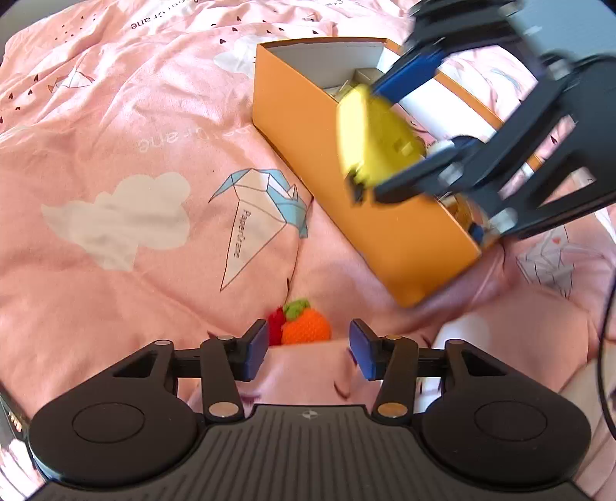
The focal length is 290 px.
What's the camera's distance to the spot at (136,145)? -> 29.6 cm
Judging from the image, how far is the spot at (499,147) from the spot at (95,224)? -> 33.2 cm
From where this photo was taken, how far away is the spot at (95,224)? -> 23.8 cm
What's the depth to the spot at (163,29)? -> 45.0 cm
